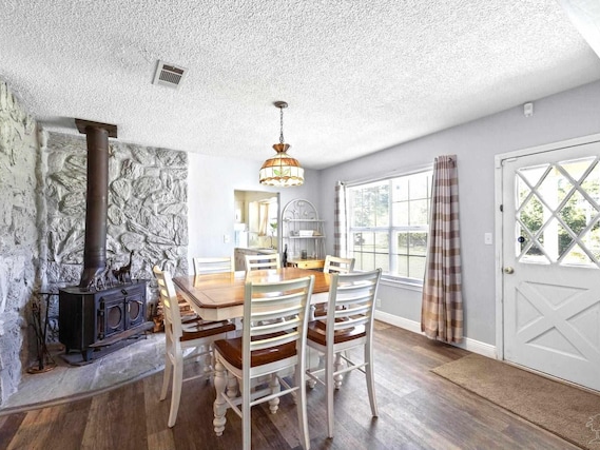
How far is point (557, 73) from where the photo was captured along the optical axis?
82.4 inches

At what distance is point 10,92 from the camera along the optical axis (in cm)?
239

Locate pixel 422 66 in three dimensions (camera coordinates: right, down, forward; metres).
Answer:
(0.83, -1.07, 2.04)

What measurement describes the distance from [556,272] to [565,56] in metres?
1.61

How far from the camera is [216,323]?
7.78 ft

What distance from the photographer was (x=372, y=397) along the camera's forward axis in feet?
6.40

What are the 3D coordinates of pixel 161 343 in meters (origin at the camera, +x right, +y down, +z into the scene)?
(-1.47, 1.27, 3.31)

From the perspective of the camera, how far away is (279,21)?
1.62m

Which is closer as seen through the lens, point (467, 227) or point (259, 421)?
point (259, 421)

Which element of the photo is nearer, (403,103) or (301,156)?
(403,103)

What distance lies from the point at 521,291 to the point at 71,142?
487 cm

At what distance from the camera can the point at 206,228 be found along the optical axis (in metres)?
4.36

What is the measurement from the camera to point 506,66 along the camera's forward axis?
203 cm

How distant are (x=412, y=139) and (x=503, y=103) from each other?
110 cm

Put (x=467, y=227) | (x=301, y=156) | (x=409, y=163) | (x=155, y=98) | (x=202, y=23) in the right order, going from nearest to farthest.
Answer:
(x=202, y=23) → (x=155, y=98) → (x=467, y=227) → (x=409, y=163) → (x=301, y=156)

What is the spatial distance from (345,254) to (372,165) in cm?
143

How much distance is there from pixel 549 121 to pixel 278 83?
222cm

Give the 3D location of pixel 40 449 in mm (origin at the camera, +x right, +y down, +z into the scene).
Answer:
(-1464, 1270, 1765)

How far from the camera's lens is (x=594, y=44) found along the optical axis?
3.22 feet

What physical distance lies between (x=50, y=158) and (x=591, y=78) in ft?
16.5

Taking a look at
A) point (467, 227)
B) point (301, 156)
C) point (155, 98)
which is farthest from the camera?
point (301, 156)

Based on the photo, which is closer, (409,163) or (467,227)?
(467,227)

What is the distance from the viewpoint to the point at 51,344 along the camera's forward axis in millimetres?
3289
